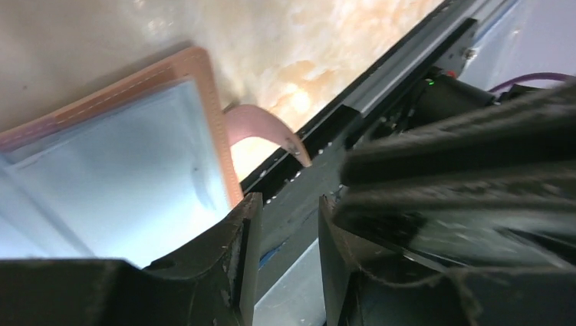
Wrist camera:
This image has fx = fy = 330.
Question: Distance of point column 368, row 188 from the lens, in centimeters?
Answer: 8

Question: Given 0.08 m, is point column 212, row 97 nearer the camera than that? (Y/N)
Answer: N

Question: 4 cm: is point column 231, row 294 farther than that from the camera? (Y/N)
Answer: Y

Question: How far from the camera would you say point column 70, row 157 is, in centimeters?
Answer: 11

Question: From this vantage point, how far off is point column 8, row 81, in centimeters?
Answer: 9

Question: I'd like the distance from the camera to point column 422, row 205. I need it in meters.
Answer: 0.07

